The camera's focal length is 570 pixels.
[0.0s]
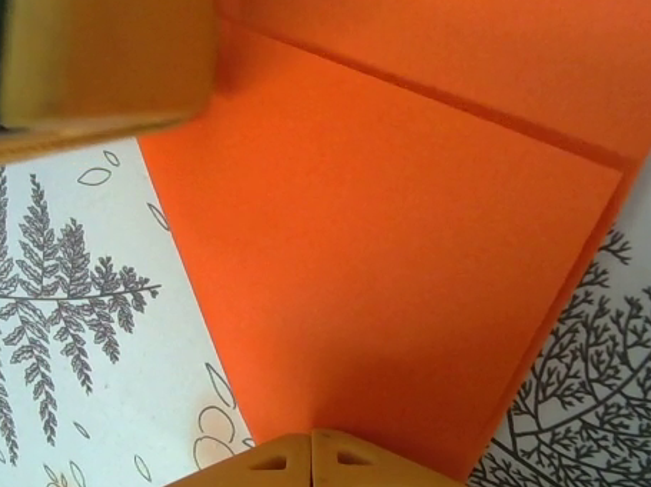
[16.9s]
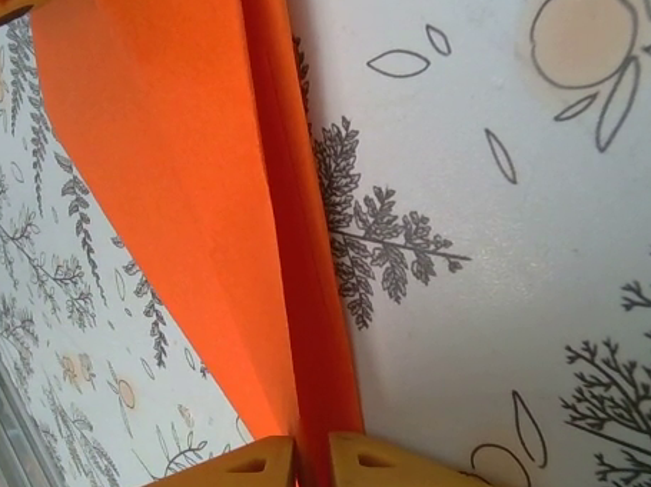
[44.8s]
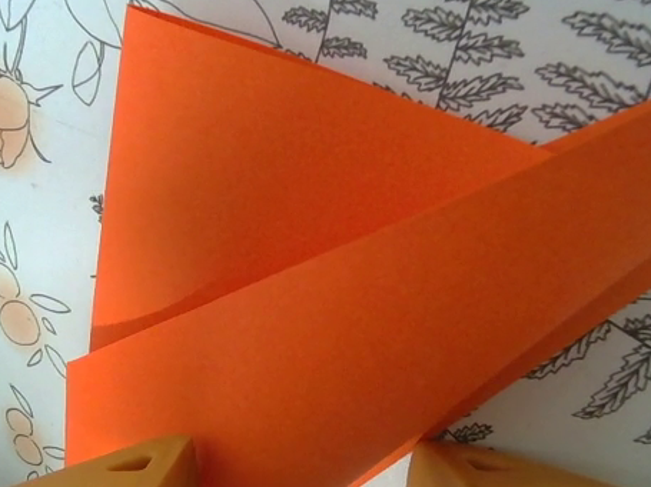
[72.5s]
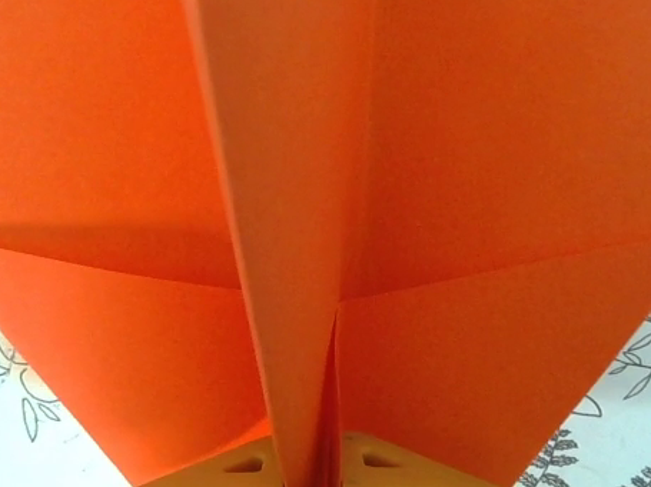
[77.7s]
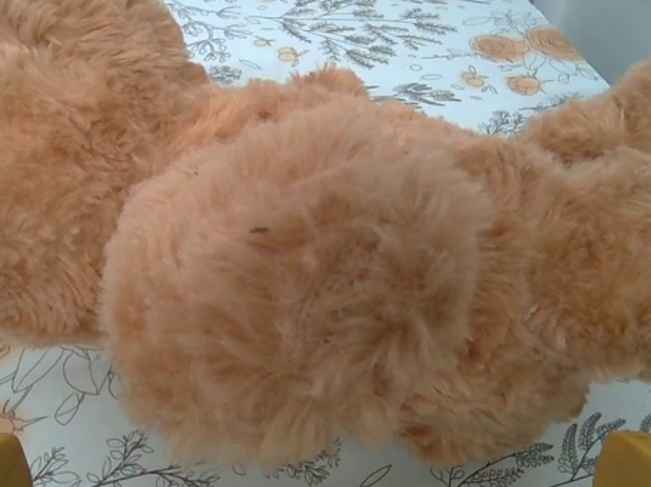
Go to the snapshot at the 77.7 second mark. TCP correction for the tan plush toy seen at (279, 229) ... 4 mm left, then 48 mm up
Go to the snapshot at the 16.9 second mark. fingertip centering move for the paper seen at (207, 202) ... 18 mm left, then 37 mm up
